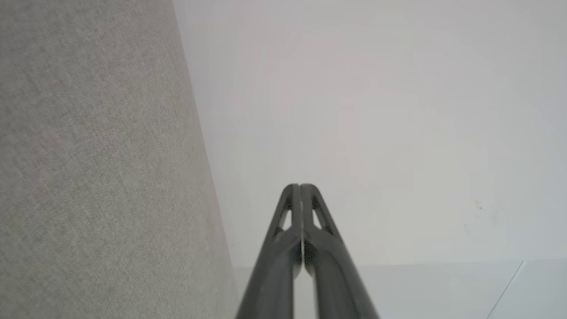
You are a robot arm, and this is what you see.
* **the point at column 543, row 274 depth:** 28 in.
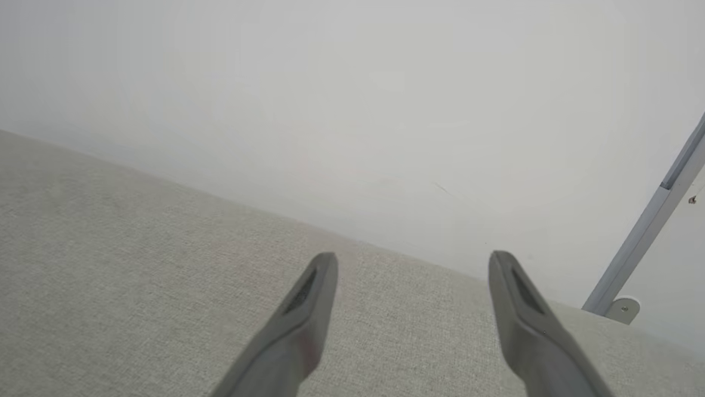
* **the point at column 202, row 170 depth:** 24 in.
